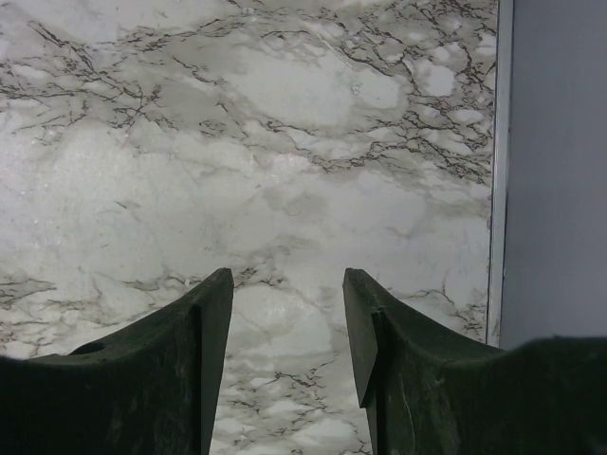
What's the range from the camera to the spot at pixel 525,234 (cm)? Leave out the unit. 27.7
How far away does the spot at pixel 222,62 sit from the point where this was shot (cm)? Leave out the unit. 23.0
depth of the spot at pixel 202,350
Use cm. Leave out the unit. 10.1
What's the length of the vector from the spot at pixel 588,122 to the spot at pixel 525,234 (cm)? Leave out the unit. 8.4
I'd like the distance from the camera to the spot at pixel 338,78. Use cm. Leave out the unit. 24.3
